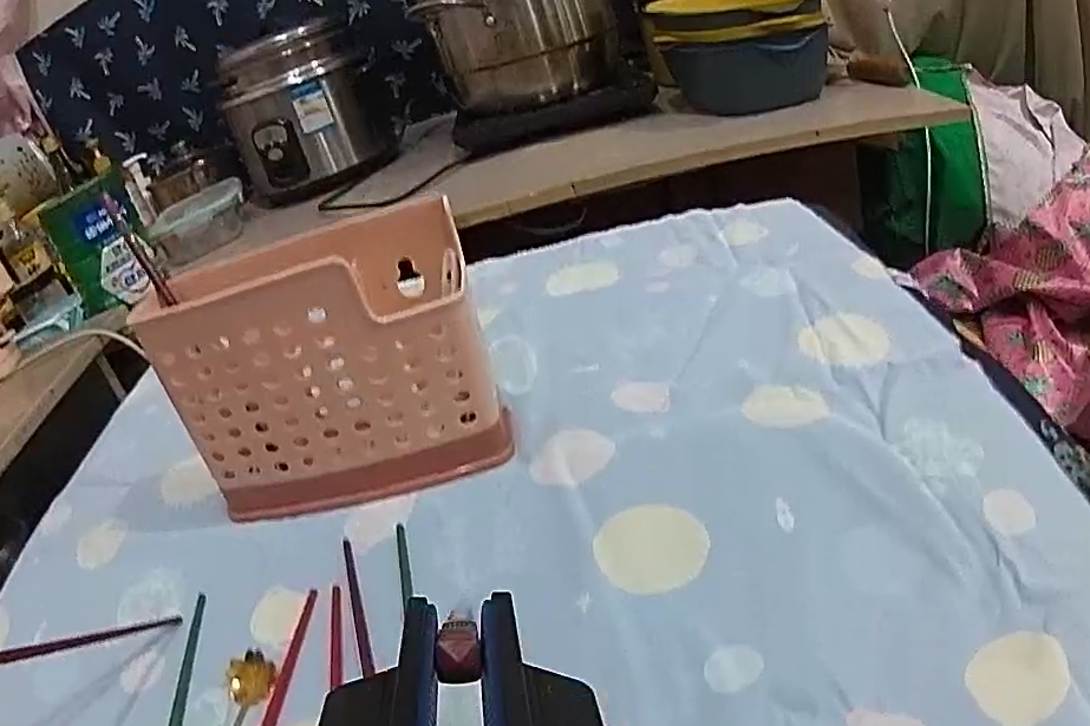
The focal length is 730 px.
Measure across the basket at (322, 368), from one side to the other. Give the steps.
Real span ~ 15.9 cm
Edge pixels: (282, 243), (361, 500)
Apparent span = sqrt((361 - 282)**2 + (500 - 243)**2) = 269 px
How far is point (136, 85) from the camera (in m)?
1.220
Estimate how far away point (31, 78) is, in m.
1.184
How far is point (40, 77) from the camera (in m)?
1.187
